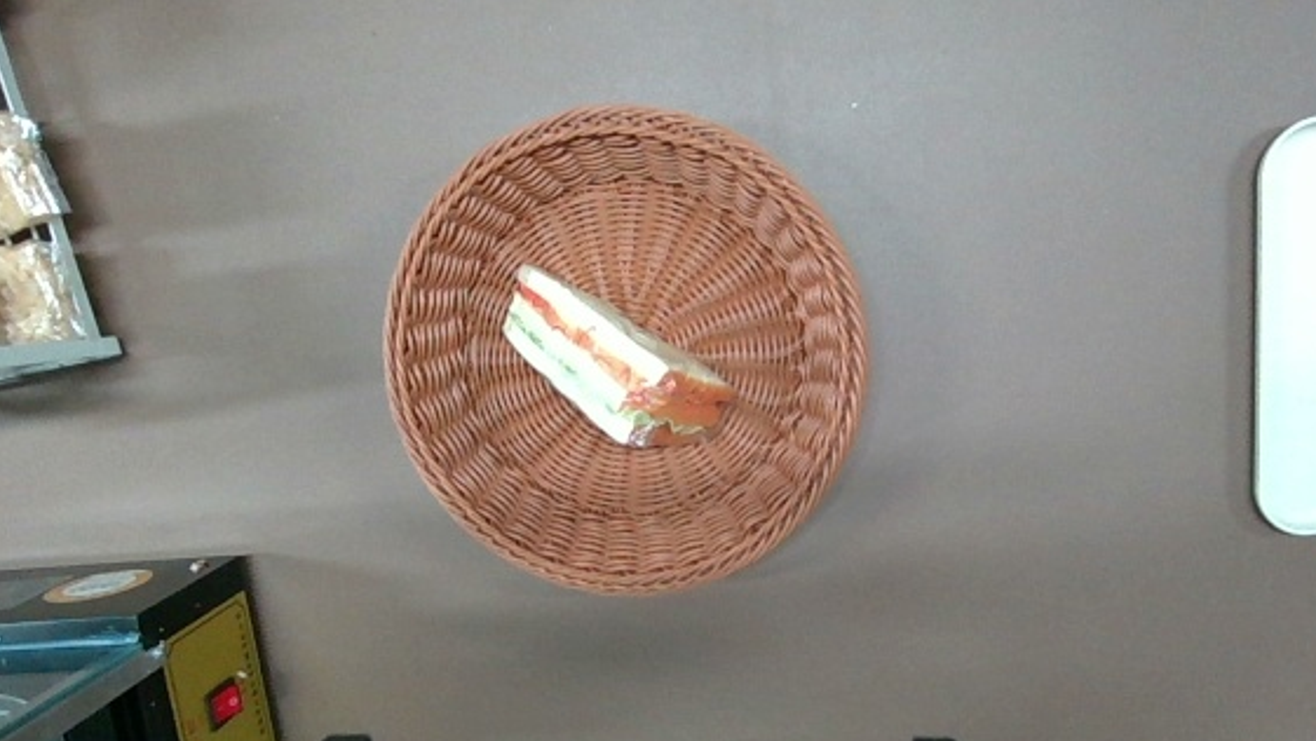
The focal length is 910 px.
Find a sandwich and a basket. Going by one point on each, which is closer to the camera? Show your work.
Sandwich: pixel (613, 357), depth ≈ 49.4 cm
Basket: pixel (479, 495), depth ≈ 58.3 cm
Compare the depths: 49.4 < 58.3
Closer to the camera: sandwich
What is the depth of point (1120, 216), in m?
0.573
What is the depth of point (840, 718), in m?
0.649
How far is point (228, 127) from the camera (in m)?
0.581
